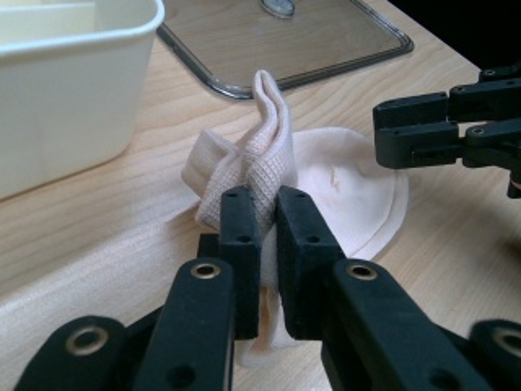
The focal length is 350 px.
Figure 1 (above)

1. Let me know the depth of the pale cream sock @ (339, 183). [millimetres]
221 millimeters
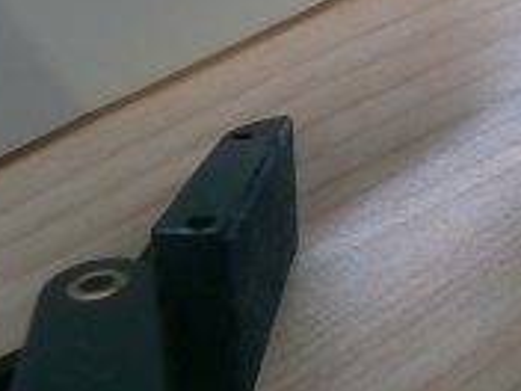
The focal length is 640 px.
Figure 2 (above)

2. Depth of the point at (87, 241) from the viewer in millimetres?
116 millimeters
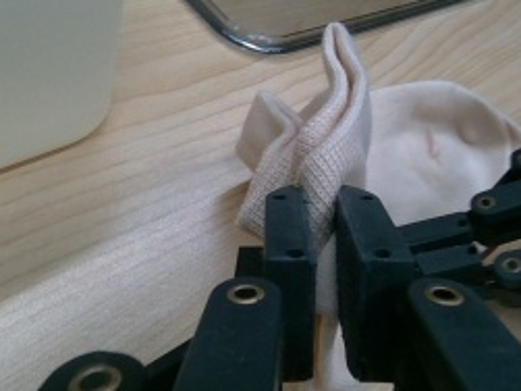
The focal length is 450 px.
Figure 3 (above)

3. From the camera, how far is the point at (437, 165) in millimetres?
184 millimeters
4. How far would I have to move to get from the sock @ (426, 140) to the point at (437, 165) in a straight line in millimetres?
11 millimeters
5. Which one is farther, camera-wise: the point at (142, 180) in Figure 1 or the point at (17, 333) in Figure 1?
the point at (142, 180) in Figure 1
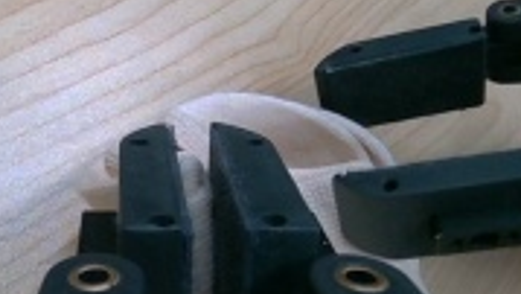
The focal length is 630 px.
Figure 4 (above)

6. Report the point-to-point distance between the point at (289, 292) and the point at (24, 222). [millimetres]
84 millimeters
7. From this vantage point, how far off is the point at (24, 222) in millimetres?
139 millimeters
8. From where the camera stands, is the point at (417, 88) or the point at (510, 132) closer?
the point at (417, 88)
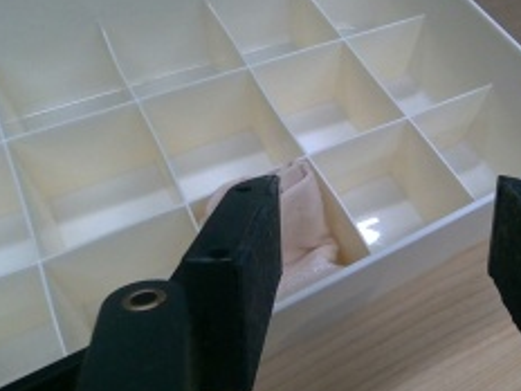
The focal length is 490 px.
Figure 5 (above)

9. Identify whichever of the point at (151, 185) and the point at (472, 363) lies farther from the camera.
the point at (151, 185)
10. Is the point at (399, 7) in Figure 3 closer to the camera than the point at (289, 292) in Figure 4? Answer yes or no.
no
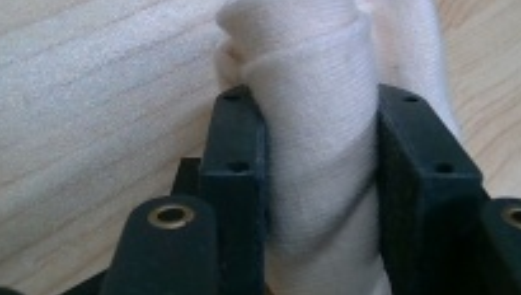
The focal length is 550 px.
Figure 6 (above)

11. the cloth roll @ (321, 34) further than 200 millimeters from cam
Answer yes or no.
no
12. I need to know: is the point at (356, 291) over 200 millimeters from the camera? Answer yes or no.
no
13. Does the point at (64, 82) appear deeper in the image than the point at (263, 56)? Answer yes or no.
yes
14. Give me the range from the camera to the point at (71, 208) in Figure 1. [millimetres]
155 millimeters
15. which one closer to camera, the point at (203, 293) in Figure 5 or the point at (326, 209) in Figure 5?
the point at (203, 293) in Figure 5
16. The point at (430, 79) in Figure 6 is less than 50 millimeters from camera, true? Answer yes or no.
no
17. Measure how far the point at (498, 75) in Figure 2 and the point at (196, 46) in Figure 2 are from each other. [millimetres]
57 millimeters
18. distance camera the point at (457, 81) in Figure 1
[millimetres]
417 millimeters
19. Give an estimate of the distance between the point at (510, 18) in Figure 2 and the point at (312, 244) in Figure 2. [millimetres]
62 millimeters
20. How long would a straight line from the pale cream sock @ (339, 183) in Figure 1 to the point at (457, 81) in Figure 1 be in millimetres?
288 millimeters
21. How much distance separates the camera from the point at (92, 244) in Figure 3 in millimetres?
146 millimeters
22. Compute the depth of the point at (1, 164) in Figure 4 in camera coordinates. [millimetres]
143 millimeters
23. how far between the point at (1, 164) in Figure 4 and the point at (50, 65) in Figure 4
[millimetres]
36 millimeters
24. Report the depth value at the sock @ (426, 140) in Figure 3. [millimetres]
185 millimeters
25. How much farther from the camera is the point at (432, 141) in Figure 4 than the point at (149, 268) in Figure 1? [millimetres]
68 millimeters
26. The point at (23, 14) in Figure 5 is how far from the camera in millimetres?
261 millimeters
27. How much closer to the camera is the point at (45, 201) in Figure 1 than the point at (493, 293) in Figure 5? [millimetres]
84 millimeters
